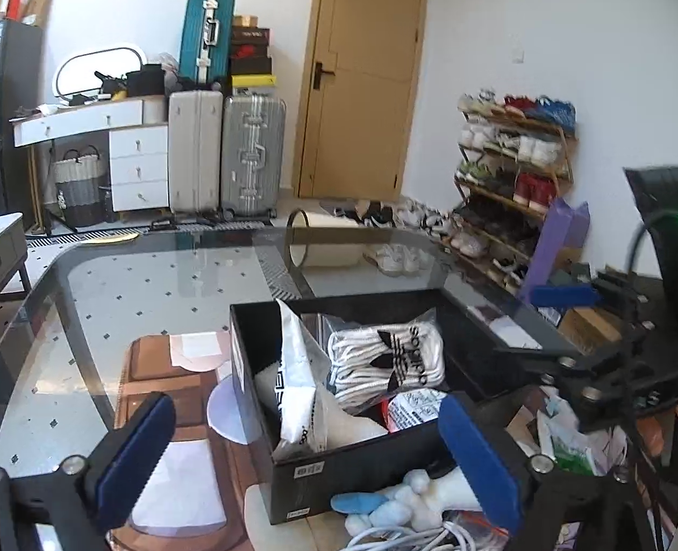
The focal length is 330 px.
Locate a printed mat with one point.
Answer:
(182,427)

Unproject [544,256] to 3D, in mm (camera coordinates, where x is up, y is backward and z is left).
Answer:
(101, -1294, -939)

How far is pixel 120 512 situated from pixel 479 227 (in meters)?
1.891

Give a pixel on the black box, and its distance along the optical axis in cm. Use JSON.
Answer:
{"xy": [364, 472], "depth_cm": 14.1}

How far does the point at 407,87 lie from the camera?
7.684 feet

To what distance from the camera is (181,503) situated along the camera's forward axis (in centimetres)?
14.0

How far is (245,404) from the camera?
168 millimetres

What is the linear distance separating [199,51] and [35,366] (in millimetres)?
1817

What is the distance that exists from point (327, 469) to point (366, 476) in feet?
0.101

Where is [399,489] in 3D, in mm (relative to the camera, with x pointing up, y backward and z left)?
(-105, -138, -33)

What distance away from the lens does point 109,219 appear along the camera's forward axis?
5.343ft

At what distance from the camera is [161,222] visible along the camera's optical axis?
5.555 ft

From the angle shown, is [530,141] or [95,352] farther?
[530,141]

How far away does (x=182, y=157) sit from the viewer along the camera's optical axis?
62.87 inches

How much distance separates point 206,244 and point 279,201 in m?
1.941

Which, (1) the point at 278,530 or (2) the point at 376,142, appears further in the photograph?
(2) the point at 376,142

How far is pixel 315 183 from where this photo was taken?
2.497 metres

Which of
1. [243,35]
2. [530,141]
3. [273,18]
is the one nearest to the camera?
[530,141]

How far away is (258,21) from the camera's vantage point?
1720 mm
